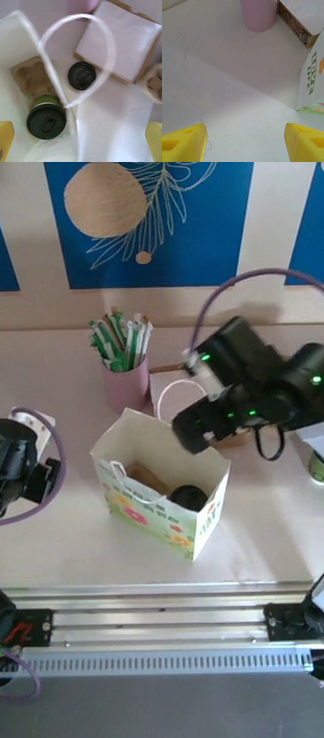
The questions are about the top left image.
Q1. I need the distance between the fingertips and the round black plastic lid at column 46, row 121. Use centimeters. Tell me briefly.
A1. Distance is 20.3 centimetres.

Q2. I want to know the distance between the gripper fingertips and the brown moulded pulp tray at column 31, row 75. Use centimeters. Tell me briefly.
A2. I estimate 35.3 centimetres.

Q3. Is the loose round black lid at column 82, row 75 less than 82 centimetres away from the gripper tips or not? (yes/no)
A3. Yes.

